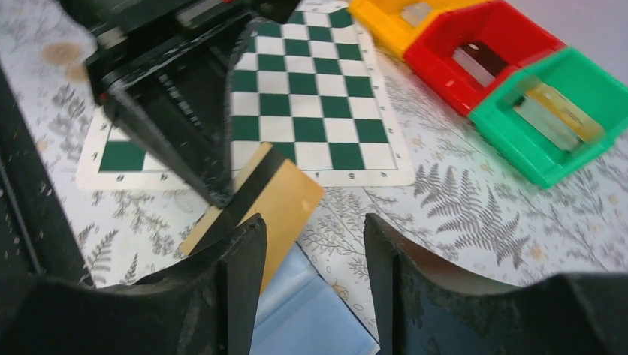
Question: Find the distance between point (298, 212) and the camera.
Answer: Maybe 21.2 cm.

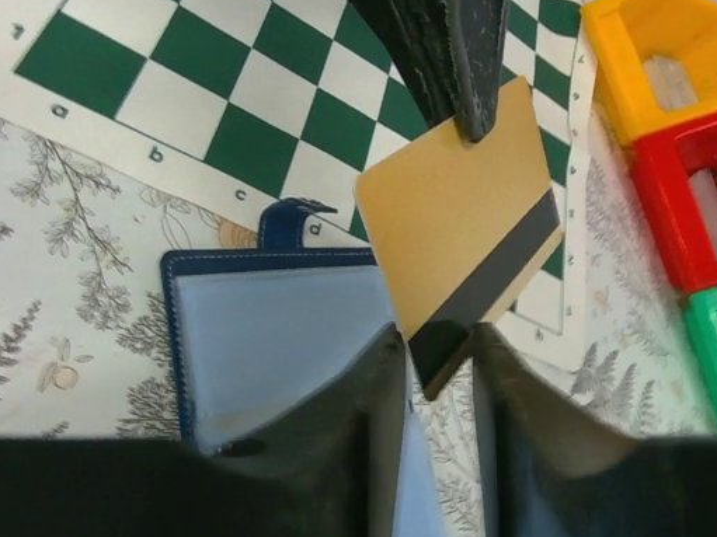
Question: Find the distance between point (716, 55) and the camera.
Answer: Maybe 51.8 cm.

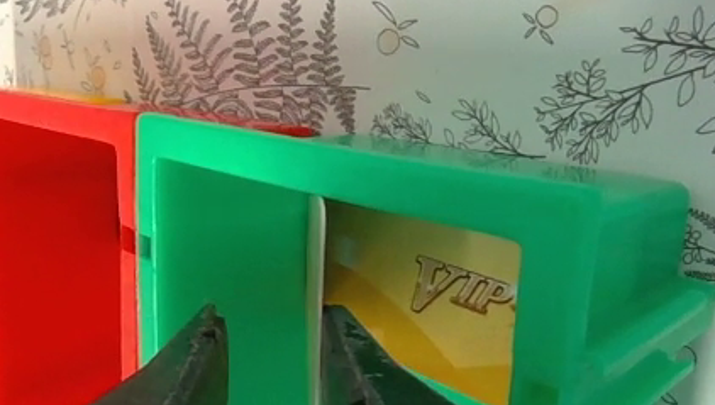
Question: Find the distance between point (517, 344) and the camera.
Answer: Maybe 12.1 cm.

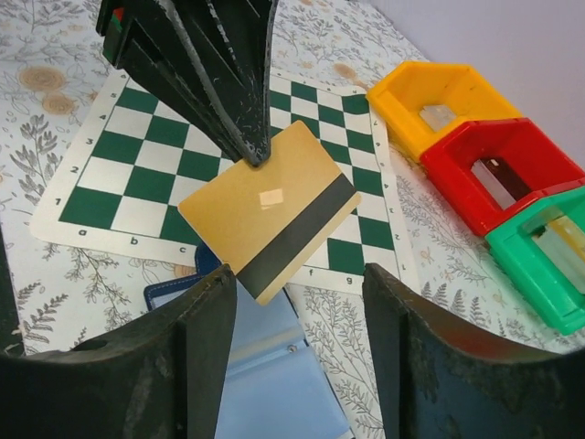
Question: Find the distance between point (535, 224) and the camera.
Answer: Maybe 45.1 cm.

